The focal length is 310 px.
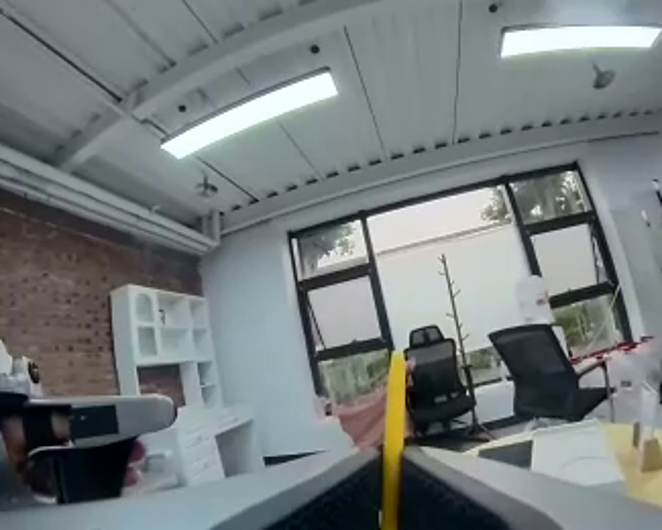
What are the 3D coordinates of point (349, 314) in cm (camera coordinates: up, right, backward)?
(-57.1, 20.4, -350.3)

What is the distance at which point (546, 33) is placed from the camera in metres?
1.327

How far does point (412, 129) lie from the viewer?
9.116ft

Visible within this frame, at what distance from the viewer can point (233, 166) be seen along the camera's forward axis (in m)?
2.978

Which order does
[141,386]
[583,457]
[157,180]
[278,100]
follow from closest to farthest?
[583,457], [278,100], [141,386], [157,180]

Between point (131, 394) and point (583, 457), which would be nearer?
point (583, 457)

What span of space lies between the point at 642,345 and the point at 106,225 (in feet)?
16.373

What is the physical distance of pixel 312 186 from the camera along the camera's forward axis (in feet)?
11.432

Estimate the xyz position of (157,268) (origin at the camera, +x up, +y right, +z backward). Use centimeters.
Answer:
(-0.4, -191.0, -328.6)

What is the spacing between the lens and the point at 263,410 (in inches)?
127.70

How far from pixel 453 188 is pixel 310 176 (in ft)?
5.280

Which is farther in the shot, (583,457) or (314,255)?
(314,255)

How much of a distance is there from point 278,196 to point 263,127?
3.711ft

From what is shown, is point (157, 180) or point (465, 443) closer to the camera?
point (465, 443)

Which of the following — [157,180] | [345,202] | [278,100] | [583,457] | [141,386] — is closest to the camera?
[583,457]

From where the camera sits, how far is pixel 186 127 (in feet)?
6.332

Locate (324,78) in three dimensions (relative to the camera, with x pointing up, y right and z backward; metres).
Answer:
(1.085, -0.063, -1.698)

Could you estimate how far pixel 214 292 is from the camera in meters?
3.776

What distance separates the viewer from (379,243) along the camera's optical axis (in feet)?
11.654

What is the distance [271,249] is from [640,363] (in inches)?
155.07

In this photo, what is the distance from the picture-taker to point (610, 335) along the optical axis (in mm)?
2450

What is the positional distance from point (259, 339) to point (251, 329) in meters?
0.159

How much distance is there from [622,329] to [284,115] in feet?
12.973
